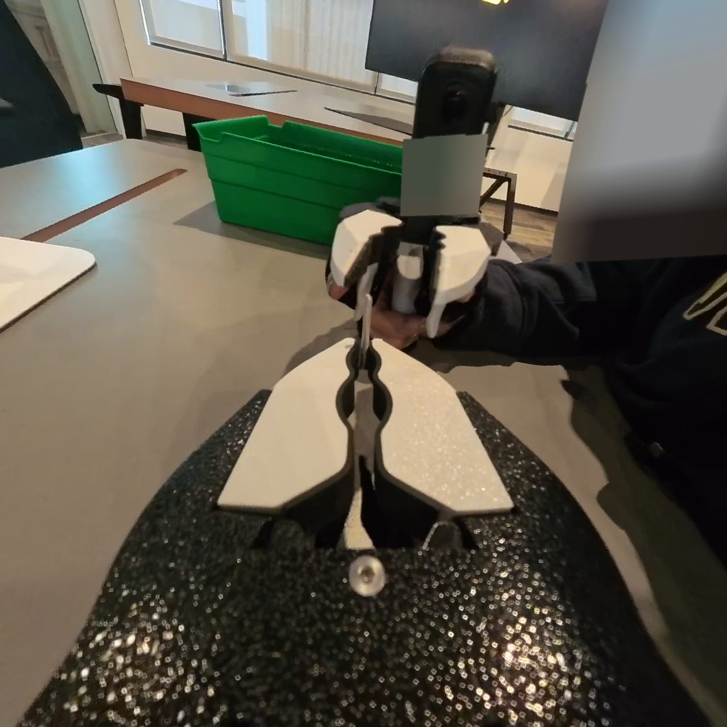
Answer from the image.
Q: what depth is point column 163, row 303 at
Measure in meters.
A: About 0.263 m from the camera.
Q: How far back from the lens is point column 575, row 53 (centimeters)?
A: Approximately 202.4 cm.
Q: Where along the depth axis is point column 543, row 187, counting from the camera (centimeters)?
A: Looks like 361.7 cm.
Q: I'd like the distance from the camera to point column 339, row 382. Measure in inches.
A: Looks like 3.9 in.
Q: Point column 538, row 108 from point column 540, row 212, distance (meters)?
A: ~1.915 m
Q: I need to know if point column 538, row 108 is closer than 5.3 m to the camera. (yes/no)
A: Yes.
